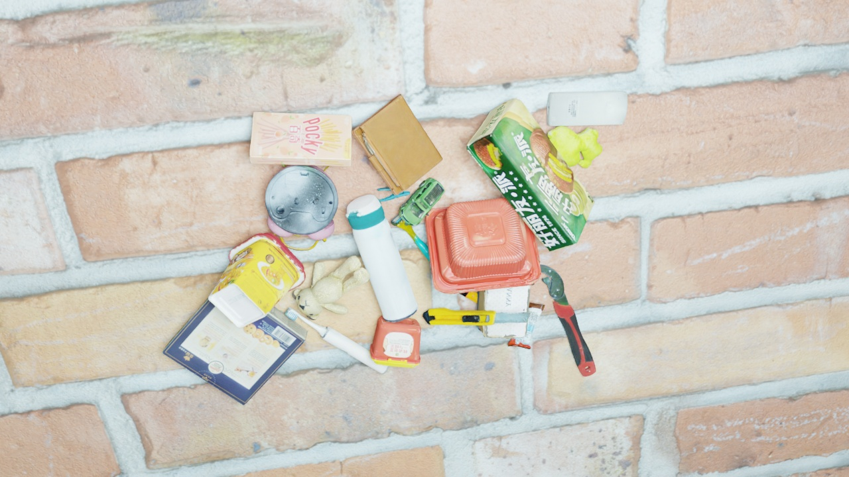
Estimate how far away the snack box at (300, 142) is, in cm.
96.7
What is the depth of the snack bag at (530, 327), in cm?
115.9
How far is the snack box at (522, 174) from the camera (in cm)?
100.3
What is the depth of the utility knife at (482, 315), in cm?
107.7
